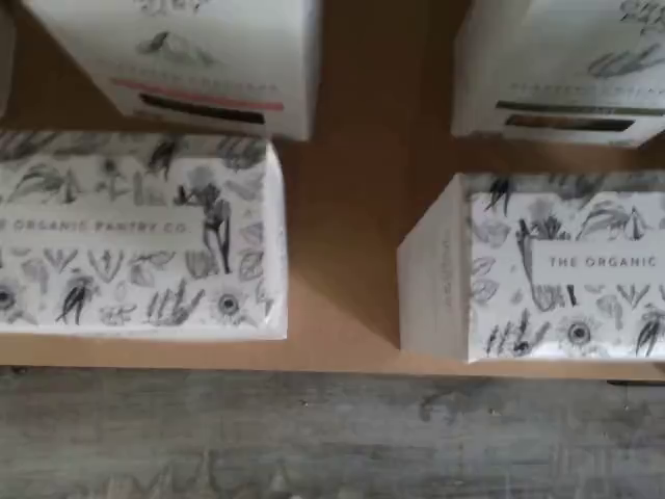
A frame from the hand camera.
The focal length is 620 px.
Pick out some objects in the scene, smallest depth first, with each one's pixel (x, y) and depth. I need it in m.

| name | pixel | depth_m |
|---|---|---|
| white floral patterned box | [144, 236] | 0.201 |
| white floral patterned box | [546, 266] | 0.205 |
| white floral patterned box | [246, 67] | 0.304 |
| white floral patterned box | [566, 71] | 0.305 |

